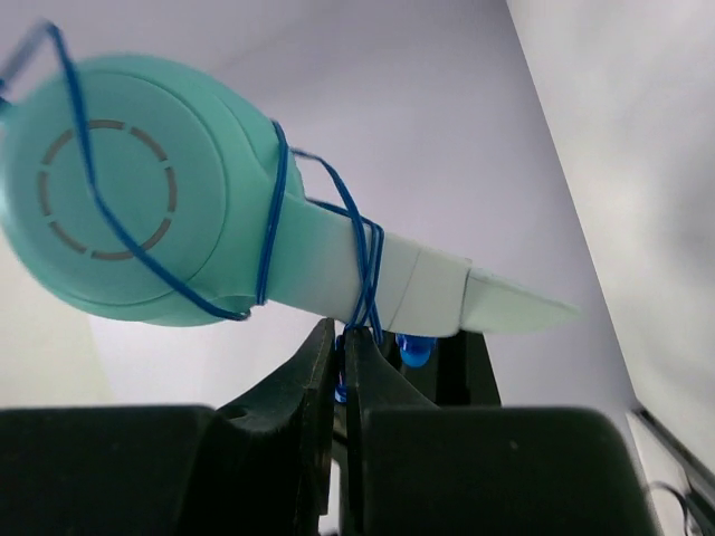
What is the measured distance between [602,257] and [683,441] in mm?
188

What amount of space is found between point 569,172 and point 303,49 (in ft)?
1.590

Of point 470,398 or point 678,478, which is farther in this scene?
point 678,478

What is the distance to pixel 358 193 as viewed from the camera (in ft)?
2.372

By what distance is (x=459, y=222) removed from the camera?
679 mm

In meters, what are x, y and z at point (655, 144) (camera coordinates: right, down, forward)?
(0.183, -0.079, 0.271)

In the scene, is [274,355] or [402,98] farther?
[274,355]

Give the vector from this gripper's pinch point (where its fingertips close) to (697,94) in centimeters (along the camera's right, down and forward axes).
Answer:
(16.9, -10.5, 6.2)

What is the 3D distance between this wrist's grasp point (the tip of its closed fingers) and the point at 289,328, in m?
0.625

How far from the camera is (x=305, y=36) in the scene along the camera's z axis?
737 millimetres

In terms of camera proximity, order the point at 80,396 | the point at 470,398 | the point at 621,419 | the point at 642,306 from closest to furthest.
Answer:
the point at 470,398 < the point at 642,306 < the point at 621,419 < the point at 80,396

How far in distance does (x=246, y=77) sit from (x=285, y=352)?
1.592ft

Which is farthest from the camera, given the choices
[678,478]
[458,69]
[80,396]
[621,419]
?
[80,396]

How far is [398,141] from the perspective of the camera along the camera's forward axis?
70.1 centimetres

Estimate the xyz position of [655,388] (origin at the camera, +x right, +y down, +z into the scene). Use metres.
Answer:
(0.283, 0.112, 0.419)

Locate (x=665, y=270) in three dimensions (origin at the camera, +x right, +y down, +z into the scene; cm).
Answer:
(22.0, 0.0, 31.4)

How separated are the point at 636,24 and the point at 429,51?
47.6cm

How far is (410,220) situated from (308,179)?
18.8 cm

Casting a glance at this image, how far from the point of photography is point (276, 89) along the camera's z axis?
756 millimetres

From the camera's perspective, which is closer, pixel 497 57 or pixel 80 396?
pixel 497 57

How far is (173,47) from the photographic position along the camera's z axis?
0.697 m

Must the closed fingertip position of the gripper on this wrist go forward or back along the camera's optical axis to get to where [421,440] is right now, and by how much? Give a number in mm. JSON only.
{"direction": "back", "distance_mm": 117}

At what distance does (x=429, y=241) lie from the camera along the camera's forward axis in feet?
2.273

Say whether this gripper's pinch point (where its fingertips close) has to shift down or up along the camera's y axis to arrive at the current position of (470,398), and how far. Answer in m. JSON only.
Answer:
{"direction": "down", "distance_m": 0.041}

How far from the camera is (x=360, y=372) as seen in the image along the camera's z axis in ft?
0.317

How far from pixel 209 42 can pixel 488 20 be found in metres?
0.439

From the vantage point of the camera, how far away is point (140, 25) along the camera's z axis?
669 mm
